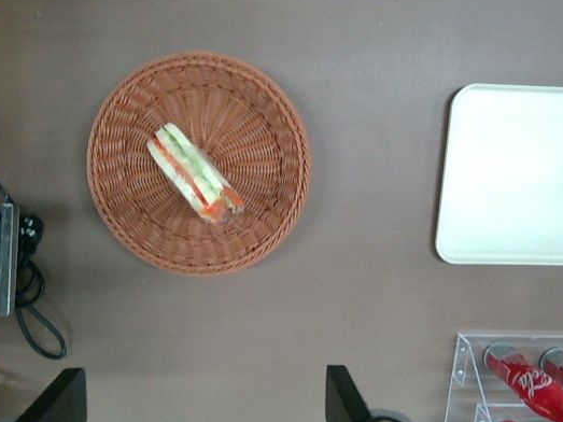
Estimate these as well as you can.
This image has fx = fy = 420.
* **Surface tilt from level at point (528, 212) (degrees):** 0
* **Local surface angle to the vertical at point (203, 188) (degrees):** 56
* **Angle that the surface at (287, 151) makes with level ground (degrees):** 53
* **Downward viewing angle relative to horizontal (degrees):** 77
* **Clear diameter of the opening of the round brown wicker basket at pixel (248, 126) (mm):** 274
